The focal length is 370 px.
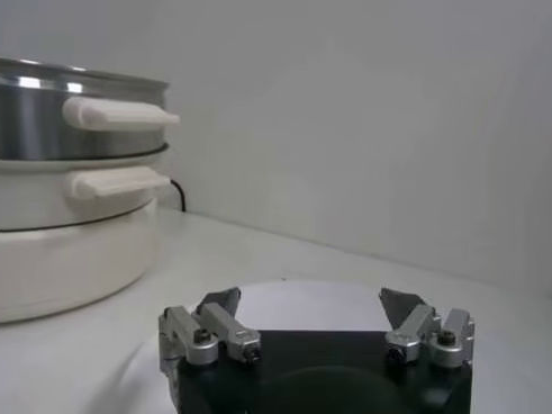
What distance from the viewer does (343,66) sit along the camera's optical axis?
0.543 meters

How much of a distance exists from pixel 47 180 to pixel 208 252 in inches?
10.19

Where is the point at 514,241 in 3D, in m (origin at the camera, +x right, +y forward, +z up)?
(0.338, 0.502, -0.049)

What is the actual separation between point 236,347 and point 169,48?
622 millimetres

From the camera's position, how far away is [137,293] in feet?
1.339

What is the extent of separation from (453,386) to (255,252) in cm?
42.7

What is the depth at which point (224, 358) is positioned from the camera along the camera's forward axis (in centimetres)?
14.8

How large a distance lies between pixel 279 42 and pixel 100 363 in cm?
49.1

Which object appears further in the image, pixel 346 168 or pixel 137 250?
pixel 346 168

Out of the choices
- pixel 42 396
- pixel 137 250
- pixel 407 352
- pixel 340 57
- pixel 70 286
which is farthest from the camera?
pixel 340 57

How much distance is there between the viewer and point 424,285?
0.499 metres

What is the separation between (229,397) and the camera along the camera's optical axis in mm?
125

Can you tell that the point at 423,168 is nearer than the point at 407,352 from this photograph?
No

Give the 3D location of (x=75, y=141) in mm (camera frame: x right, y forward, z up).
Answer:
(-162, 306, 53)

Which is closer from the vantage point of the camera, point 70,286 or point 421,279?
point 70,286

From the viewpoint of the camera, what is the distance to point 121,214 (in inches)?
14.64

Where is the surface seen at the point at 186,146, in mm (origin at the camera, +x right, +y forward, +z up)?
(-160, 670, 108)

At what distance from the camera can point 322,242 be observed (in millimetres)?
608

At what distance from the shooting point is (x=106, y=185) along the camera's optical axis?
311 mm

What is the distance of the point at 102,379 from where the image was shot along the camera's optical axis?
0.286 m

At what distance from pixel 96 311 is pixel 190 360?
271 millimetres

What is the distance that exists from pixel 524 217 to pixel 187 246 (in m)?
0.477

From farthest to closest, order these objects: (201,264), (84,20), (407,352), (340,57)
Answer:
1. (84,20)
2. (340,57)
3. (201,264)
4. (407,352)
